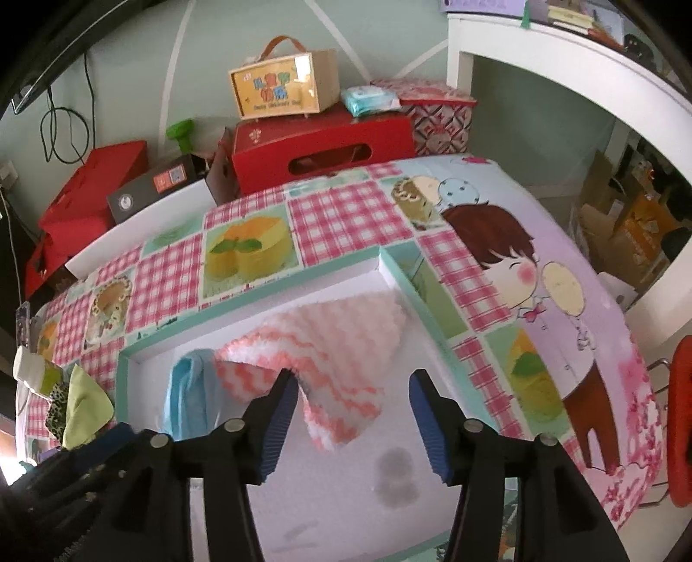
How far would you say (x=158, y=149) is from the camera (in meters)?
0.473

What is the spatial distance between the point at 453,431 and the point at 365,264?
0.623ft

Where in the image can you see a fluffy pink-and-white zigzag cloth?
[329,346]

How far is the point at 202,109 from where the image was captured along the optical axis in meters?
0.443

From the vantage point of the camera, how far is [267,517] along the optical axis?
0.143 meters

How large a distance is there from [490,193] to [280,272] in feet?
0.954

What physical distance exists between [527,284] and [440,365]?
132mm

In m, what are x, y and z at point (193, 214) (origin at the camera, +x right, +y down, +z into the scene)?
(-0.266, -0.152, 0.374)

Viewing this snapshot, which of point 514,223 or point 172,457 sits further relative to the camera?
point 514,223

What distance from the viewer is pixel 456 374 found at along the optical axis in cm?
16.9

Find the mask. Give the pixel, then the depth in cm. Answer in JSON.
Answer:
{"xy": [190, 398], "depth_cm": 13.8}

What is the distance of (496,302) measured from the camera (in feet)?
0.734

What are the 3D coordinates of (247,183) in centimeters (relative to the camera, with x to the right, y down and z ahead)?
(-17.7, -20.7, 39.7)

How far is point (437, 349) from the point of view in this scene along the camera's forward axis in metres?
0.184

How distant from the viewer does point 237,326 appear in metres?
0.233

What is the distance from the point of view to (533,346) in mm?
193

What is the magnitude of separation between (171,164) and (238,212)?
17.4cm

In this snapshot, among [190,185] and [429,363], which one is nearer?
[429,363]

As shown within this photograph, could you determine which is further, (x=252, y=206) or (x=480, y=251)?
(x=252, y=206)
